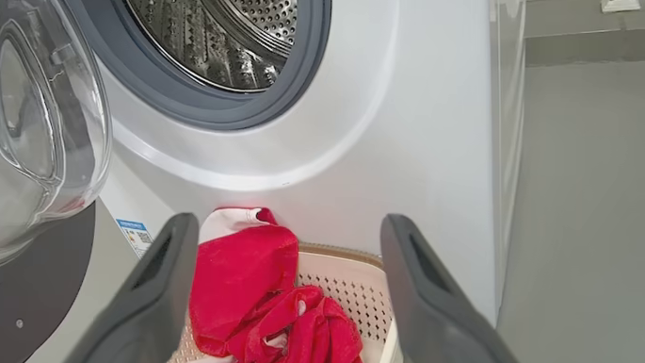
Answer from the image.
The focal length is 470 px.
Q1. So how far away from us is pixel (527,62) in this picture (centimeters)?
A1. 108

Q2. Next: pixel (181,103) or the washing machine at (425,49), which is closer to the camera?
A2. washing machine at (425,49)

Q3. Identify the one closer to the camera: pixel (525,291) or pixel (90,137).
A3. pixel (90,137)

